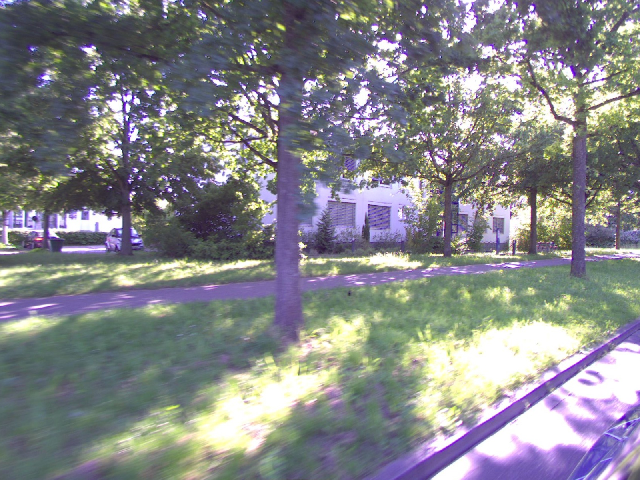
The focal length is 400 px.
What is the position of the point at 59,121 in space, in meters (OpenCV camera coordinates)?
(-3.27, -1.43, 4.81)

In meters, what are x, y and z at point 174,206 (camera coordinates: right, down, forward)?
(-8.08, -1.80, 21.59)

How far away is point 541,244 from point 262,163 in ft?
87.2

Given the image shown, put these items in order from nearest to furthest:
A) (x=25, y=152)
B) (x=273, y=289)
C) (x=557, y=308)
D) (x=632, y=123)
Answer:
(x=557, y=308)
(x=273, y=289)
(x=25, y=152)
(x=632, y=123)

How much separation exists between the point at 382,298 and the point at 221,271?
497cm

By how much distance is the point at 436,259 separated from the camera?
19.1 metres

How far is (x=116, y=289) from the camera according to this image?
8.37 m

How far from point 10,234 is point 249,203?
25342 mm

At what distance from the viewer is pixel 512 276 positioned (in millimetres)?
12439

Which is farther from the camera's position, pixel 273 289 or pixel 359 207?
pixel 359 207

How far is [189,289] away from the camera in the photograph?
8.98 meters

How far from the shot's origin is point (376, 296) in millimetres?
7903

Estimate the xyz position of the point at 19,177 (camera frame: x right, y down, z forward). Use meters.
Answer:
(-11.52, -2.29, 14.55)

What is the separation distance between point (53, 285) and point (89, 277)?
1239 mm

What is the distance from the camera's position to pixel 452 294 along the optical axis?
9.10m

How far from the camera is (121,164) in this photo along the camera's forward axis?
16869 millimetres

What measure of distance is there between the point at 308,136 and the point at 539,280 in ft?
35.9

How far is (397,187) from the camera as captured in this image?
32.6 m

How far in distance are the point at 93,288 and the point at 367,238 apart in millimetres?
20790

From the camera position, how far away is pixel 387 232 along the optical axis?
3022cm

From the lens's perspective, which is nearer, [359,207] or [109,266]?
[109,266]

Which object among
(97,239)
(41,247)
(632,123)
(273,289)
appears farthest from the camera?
(97,239)
